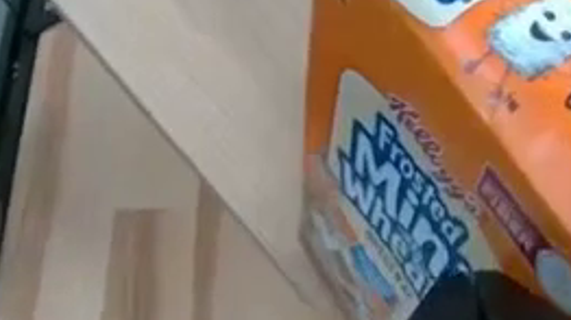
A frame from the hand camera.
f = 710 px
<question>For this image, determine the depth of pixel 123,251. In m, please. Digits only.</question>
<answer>0.373</answer>
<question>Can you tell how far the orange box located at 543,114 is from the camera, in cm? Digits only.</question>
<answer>8.3</answer>
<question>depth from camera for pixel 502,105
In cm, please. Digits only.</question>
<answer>8.5</answer>
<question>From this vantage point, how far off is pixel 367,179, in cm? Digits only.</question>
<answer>12.7</answer>
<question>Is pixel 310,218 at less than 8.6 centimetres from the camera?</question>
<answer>nope</answer>
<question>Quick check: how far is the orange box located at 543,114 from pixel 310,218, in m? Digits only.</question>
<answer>0.100</answer>
